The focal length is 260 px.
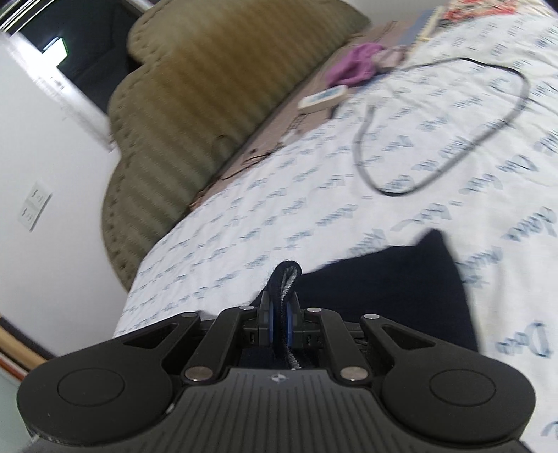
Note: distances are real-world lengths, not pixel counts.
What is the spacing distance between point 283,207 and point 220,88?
0.83 m

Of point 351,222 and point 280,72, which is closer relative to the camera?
point 351,222

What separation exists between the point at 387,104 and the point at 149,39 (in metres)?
0.98

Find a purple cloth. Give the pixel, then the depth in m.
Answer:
(352, 65), 0.673 m

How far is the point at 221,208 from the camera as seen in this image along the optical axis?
1.845 feet

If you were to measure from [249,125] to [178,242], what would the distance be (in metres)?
0.65

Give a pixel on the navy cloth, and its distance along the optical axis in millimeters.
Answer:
(387, 281), 187 millimeters

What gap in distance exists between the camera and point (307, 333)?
0.296ft

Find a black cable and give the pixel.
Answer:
[486, 136]

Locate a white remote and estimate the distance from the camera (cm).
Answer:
(323, 99), 69.2 cm

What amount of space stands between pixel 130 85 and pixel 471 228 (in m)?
1.08

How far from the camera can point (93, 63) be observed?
2348mm

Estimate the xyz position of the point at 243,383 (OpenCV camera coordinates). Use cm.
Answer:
(-0.8, 3.6, 5.2)

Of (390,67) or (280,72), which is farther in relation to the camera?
(280,72)

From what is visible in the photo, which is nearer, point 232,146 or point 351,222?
point 351,222

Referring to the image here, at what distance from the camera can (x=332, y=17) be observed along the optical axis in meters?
1.22

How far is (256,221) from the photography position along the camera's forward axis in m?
0.42

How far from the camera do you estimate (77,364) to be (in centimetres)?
4.6

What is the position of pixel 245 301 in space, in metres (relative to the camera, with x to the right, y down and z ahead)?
(-0.041, 0.090, 0.308)

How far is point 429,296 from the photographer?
0.16 m

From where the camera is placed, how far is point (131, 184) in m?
0.84
